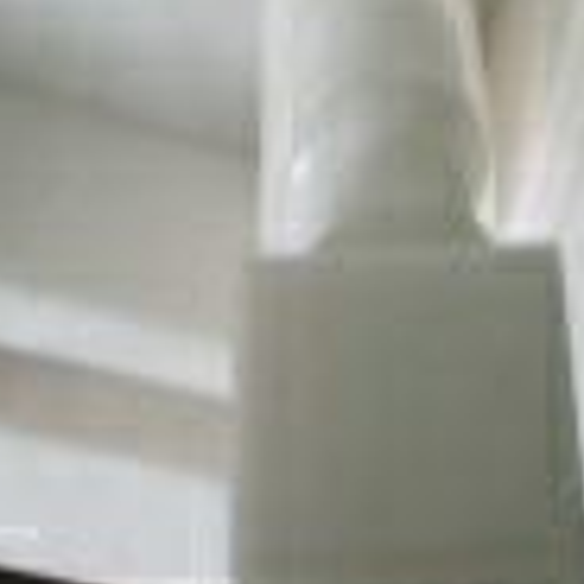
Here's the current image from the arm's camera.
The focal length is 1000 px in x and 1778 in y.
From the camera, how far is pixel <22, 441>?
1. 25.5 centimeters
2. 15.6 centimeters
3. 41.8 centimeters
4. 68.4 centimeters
2. 15.6 centimeters
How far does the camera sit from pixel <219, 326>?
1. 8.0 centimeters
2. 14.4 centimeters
2. 14.4 centimeters
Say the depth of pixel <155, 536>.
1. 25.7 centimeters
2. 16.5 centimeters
2. 16.5 centimeters
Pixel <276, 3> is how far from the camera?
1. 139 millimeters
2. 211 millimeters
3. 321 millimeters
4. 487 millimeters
1. 139 millimeters
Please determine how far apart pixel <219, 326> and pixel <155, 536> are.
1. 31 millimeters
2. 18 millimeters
1. 31 millimeters
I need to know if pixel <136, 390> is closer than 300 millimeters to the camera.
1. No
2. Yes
2. Yes
